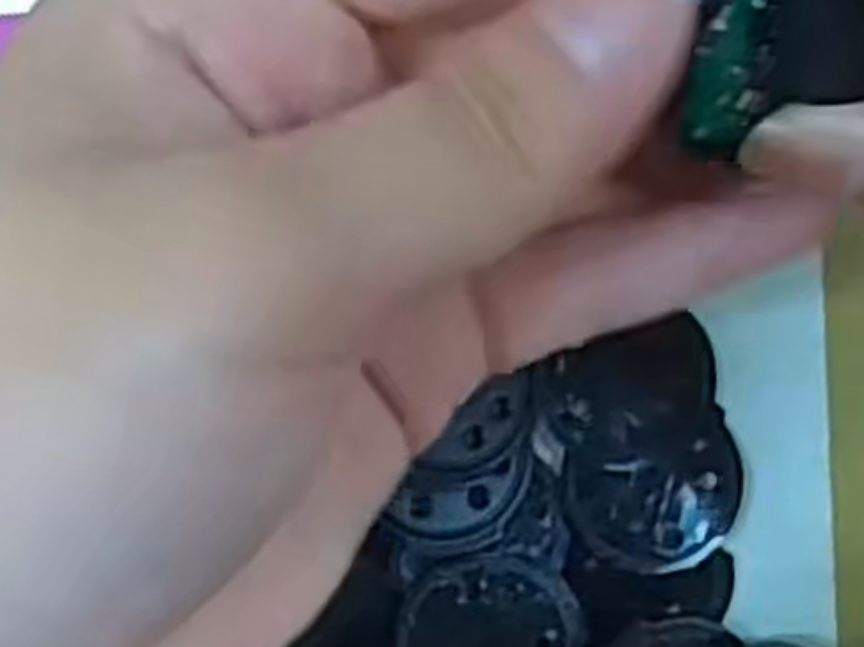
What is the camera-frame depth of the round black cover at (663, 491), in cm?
22.5
